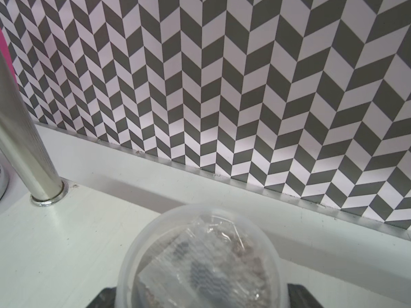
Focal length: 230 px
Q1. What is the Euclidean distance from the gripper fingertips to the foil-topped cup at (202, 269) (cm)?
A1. My estimate: 1.3 centimeters.

